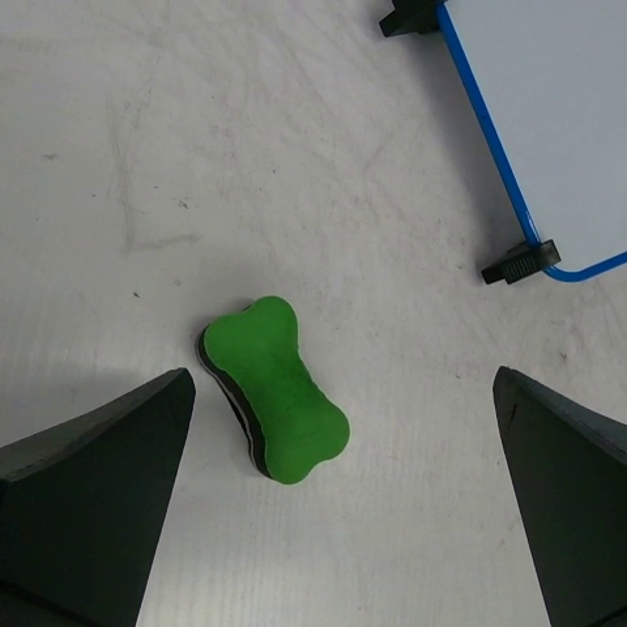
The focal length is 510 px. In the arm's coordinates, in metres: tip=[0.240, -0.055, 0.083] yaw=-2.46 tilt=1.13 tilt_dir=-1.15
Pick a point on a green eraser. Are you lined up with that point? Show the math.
Green eraser: at (297, 430)
Spot straight below the gripper: (271, 388)
Gap right in the image ≈ 0.012 m
Gap up in the image ≈ -0.016 m
Image right, in the arm's axes = (cos(yaw), sin(yaw)) = (cos(-2.46), sin(-2.46)) = (-0.777, -0.630)
Image up, in the arm's axes = (-sin(yaw), cos(yaw)) = (0.630, -0.777)
Move = gap right × image right + gap up × image up = 0.012 × (-0.777, -0.630) + (-0.016) × (0.630, -0.777) = (-0.019, 0.005) m
Goal = tip + move = (0.240, -0.055) + (-0.019, 0.005) = (0.221, -0.050) m
Distance to move = √((-0.019)² + 0.005²) = 0.01965 m
Lined up (within 0.02 m)? 0.01965 < 0.02, so yes
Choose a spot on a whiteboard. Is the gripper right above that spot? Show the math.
Whiteboard: at (619, 110)
Spot straight below the gripper: (271, 388)
Gap right in the image ≈ 0.172 m
Gap up in the image ≈ 0.147 m
Image right, in the arm's axes = (cos(yaw), sin(yaw)) = (cos(-2.46), sin(-2.46)) = (-0.777, -0.630)
Image up, in the arm's axes = (-sin(yaw), cos(yaw)) = (0.630, -0.777)
Move = gap right × image right + gap up × image up = 0.172 × (-0.777, -0.630) + 0.147 × (0.630, -0.777) = (-0.041, -0.223) m
Goal = tip + move = (0.240, -0.055) + (-0.041, -0.223) = (0.199, -0.278) m
Distance to move = √((-0.041)² + (-0.223)²) = 0.227 m
Lined up (within 0.02 m)? 0.227 ≥ 0.02, so no
